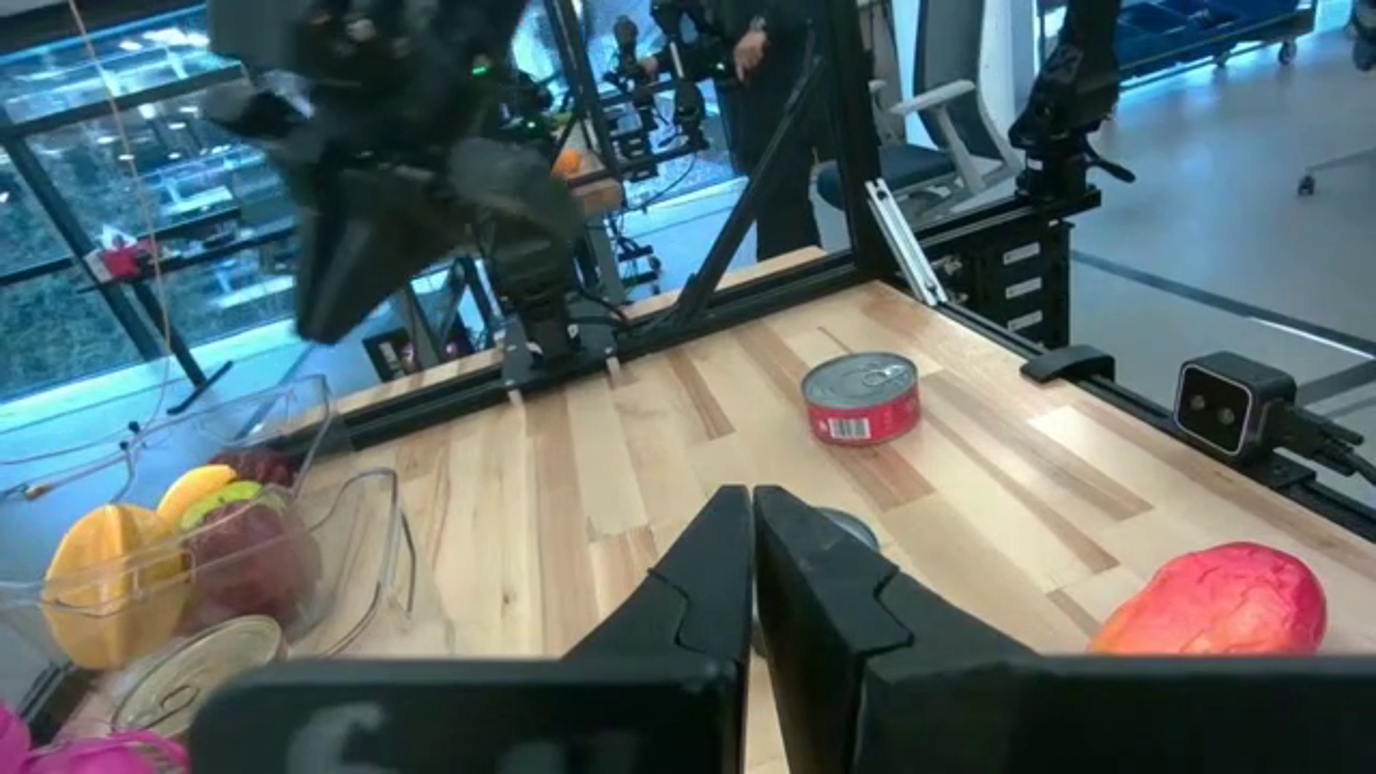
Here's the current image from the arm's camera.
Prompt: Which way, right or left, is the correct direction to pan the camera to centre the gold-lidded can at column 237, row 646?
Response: left

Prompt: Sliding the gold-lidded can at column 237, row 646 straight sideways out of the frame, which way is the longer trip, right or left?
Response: right

